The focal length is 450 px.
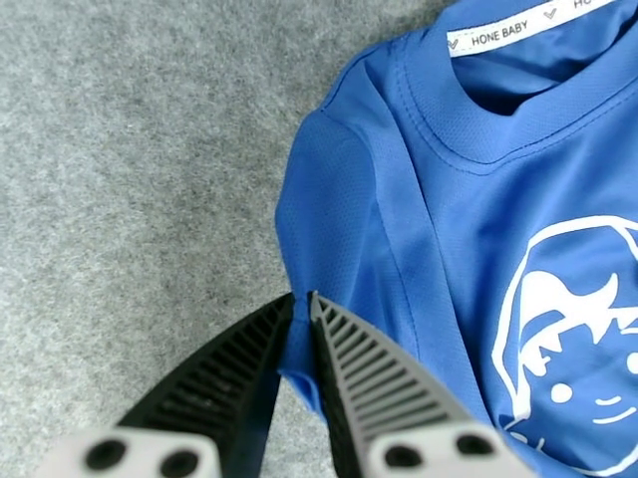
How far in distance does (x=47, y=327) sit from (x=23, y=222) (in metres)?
0.048

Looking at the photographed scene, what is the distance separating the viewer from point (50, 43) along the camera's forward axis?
0.602ft

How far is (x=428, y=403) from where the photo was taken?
87 millimetres

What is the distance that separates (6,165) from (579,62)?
0.805 ft

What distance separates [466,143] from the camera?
0.186 meters

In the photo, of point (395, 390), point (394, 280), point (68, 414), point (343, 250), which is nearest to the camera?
point (395, 390)

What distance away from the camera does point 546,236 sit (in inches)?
7.89

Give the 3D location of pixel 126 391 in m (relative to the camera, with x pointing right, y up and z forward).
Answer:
(-0.090, -0.071, 0.211)

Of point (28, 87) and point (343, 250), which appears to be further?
point (28, 87)

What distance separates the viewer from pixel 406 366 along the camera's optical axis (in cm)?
9.7

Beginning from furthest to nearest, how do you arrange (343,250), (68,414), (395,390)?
(68,414) > (343,250) > (395,390)

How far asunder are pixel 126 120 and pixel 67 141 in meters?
0.026

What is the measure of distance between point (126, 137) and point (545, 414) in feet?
0.750

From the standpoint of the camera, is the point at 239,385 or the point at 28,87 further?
the point at 28,87

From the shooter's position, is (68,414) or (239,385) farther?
(68,414)

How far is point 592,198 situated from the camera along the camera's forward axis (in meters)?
0.198

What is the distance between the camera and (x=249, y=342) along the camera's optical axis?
108 millimetres

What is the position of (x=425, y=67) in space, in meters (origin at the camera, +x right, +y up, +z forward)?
(0.043, 0.070, 0.182)

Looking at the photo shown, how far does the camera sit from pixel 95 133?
0.191 metres

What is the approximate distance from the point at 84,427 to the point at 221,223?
0.118 metres

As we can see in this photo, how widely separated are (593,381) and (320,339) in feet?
0.554

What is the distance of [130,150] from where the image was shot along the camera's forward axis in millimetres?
193

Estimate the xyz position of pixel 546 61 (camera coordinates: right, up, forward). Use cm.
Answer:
(9.6, 7.6, 19.0)
